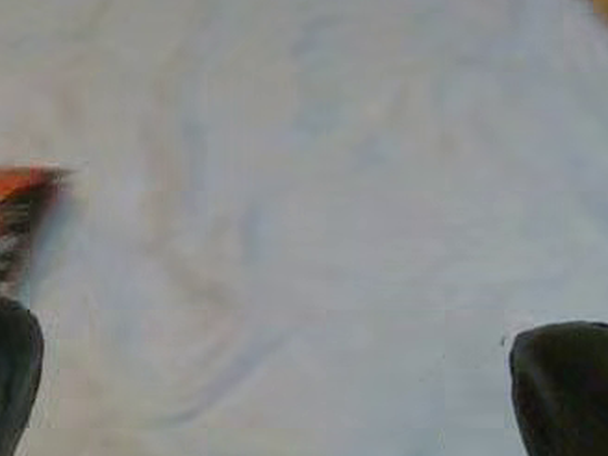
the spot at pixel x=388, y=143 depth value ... 0.50 m.
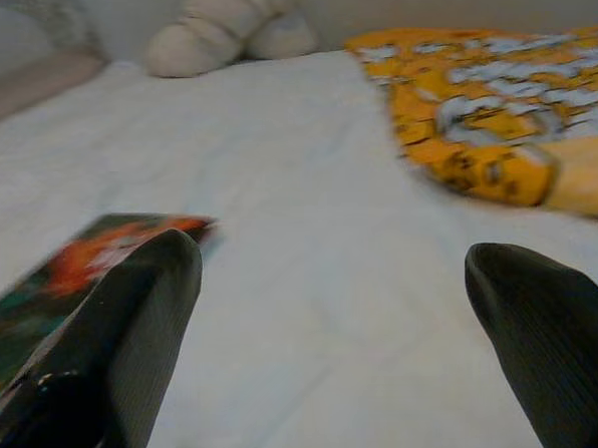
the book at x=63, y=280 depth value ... 0.34 m.
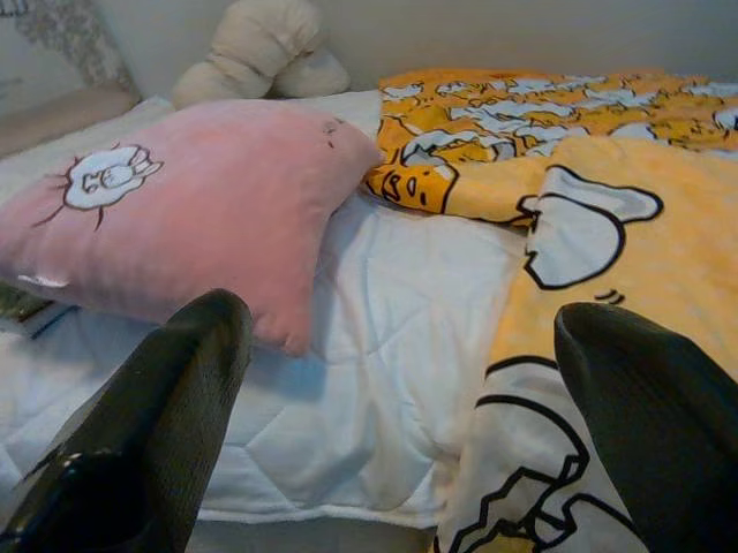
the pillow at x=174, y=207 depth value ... 0.33 m.
